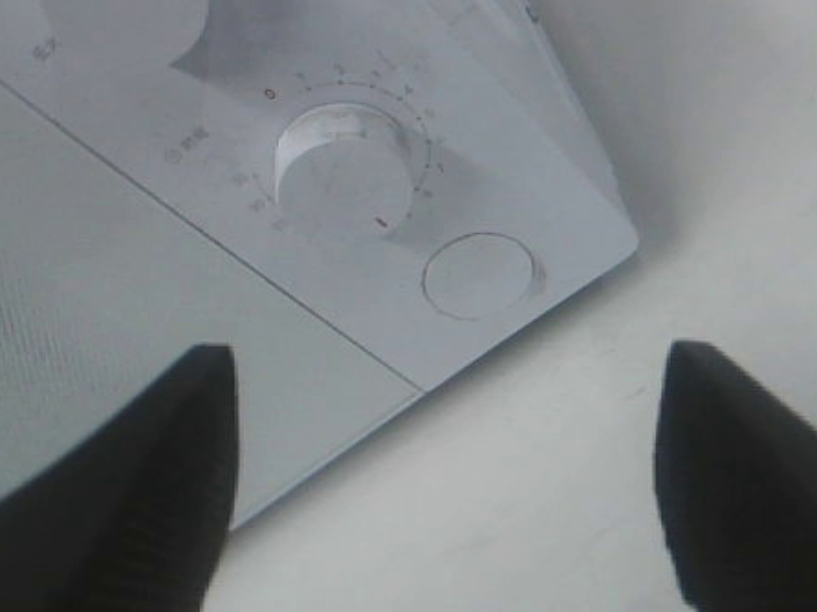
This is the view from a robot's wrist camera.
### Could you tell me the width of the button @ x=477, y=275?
3.6 cm

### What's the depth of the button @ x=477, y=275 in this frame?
28.5 cm

